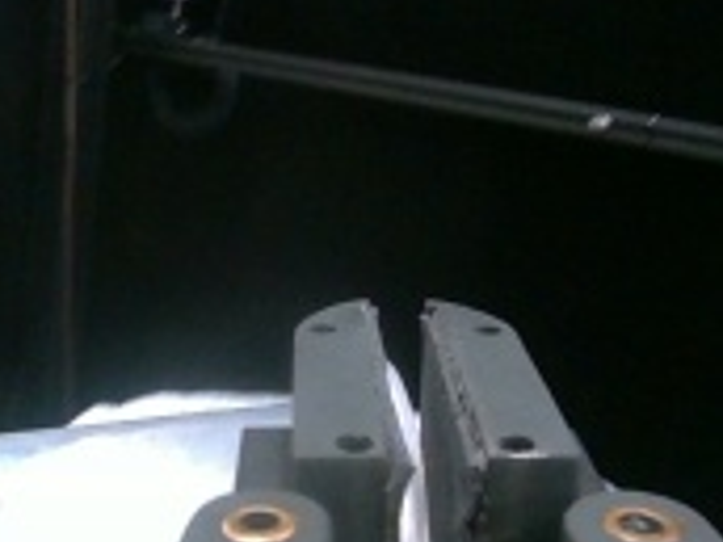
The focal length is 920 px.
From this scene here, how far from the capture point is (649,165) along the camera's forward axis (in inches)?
50.00

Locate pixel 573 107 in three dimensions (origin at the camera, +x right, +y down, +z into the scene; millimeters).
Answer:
(292, -226, 1301)

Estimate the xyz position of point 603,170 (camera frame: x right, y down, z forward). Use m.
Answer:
(0.333, -0.138, 1.299)

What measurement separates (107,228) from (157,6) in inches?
16.91

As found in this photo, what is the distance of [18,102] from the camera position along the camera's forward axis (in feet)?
5.553

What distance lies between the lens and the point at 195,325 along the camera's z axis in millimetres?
1681

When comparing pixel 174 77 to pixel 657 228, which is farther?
pixel 174 77

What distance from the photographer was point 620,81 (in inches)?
50.46

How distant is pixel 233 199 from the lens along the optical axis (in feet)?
5.282

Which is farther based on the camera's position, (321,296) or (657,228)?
(321,296)

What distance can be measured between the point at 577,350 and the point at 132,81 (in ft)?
3.104

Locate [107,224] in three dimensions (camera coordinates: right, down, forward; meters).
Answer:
(-0.497, -0.089, 1.760)

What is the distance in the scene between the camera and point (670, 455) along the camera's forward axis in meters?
1.295

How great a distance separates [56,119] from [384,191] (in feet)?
2.166

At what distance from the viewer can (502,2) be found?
134.9 centimetres

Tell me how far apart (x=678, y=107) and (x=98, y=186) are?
1051 millimetres

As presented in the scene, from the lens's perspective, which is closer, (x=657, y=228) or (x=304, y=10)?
(x=657, y=228)

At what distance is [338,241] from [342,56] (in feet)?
0.972

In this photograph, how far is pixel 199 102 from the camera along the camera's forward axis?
162.8cm

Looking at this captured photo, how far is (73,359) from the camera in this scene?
1.800 metres

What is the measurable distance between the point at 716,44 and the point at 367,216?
1.836 feet
